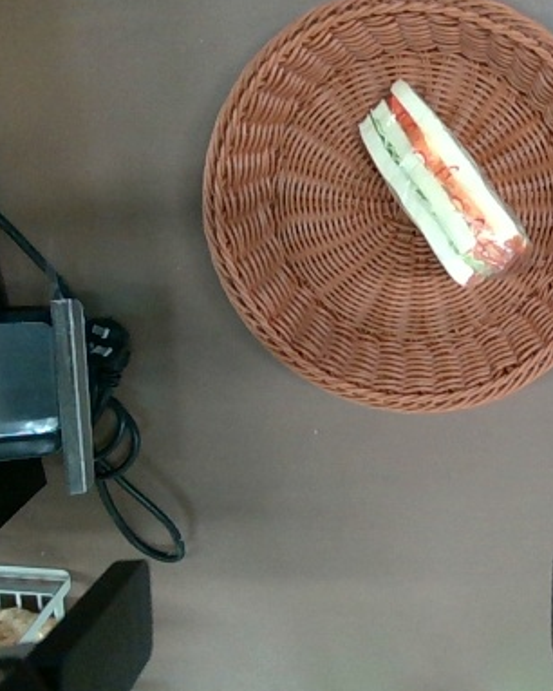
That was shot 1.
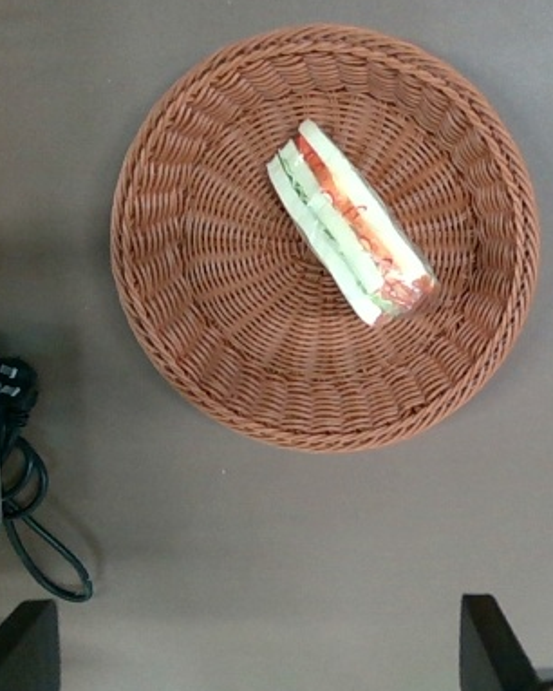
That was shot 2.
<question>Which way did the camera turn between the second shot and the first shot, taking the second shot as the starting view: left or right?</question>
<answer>Left</answer>
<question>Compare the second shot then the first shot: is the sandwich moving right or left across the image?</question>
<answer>Right</answer>
